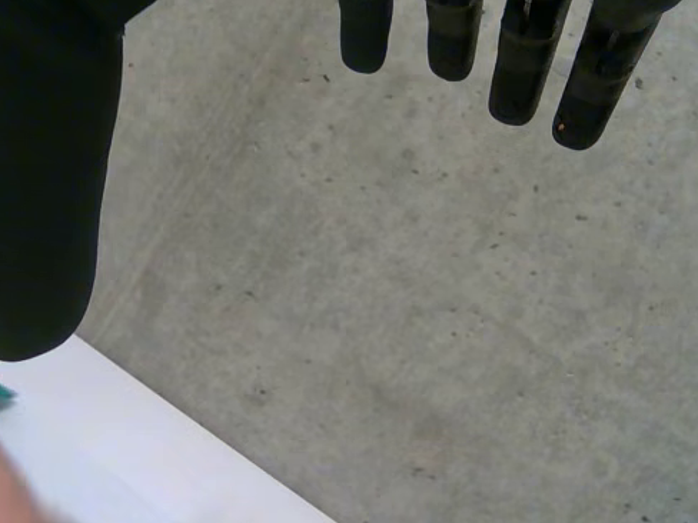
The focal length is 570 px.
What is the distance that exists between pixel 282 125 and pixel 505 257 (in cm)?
29.3

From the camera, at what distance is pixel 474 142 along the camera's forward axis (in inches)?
24.50

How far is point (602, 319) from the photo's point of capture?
609 mm

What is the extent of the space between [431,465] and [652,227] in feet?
1.164

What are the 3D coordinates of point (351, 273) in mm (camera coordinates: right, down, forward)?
(2, 14, 645)

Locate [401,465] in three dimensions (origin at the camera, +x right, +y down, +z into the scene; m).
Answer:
(0.060, 0.235, 0.645)

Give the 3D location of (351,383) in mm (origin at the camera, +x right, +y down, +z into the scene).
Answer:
(2, 142, 650)

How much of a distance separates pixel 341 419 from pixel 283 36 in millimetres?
446

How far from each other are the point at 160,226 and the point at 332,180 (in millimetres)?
215

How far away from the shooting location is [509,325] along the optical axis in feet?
2.044

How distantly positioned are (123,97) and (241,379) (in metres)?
0.366

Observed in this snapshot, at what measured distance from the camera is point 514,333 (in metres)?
0.623

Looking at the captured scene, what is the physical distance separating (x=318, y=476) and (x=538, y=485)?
25.1 centimetres

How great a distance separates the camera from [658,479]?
1.988 feet

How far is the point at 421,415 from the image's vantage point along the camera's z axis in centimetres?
64.0

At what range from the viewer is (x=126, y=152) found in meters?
0.678

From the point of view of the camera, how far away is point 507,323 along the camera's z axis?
62.3 cm

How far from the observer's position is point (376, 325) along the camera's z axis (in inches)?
25.34
